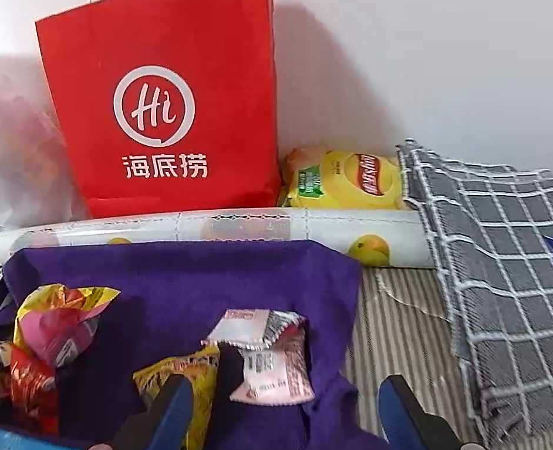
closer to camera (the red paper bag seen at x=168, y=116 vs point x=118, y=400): Point x=118, y=400.
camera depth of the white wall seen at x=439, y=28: 347 mm.
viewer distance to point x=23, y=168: 346 mm.
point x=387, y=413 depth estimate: 93 mm.
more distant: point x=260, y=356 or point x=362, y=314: Point x=362, y=314.
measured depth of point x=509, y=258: 298 mm.
